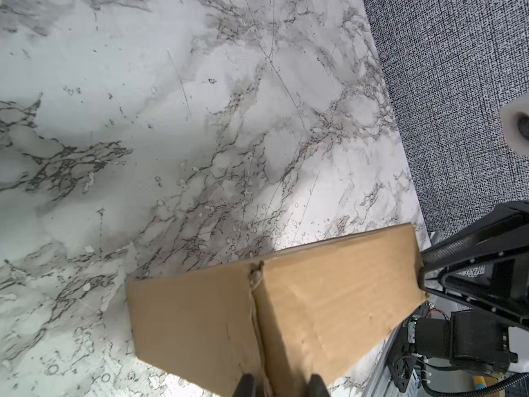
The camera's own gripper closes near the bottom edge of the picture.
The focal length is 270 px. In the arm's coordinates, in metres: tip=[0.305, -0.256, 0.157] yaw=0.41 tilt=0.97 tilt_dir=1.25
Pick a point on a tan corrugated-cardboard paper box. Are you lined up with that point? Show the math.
Tan corrugated-cardboard paper box: at (285, 315)
Spot straight below the gripper: (192, 357)
Gap right in the picture ≈ -0.007 m (as if seen from straight overhead; perspective puts the point's pixel right of the landing spot)
Gap up in the picture ≈ 0.024 m
Picture right, in the arm's axes = (cos(yaw), sin(yaw)) = (cos(0.41), sin(0.41)) = (0.917, 0.399)
Picture up, in the arm's axes = (-sin(yaw), cos(yaw)) = (-0.399, 0.917)
Move = gap right × picture right + gap up × picture up = -0.007 × (0.917, 0.399) + 0.024 × (-0.399, 0.917) = (-0.016, 0.019) m
Target = tip + move = (0.305, -0.256) + (-0.016, 0.019) = (0.289, -0.237) m
Length of the move = √((-0.016)² + 0.019²) = 0.025 m
Lined up (within 0.02 m)? 0.025 ≥ 0.02, so no
